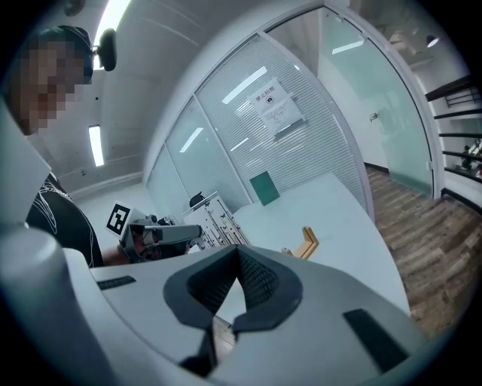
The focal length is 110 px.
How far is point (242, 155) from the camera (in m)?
1.183
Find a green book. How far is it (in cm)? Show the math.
Location: (263, 185)
Edge pixels: (256, 193), (273, 183)
Span in pixels = √((273 − 256)² + (193 − 183)²) = 20 px
Actual span ≈ 17.0 cm
Depth = focal length × actual span / span in pixels = 110 × 17.0 / 20 = 93.5 cm
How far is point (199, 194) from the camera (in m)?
1.405
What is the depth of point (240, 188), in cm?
132.7
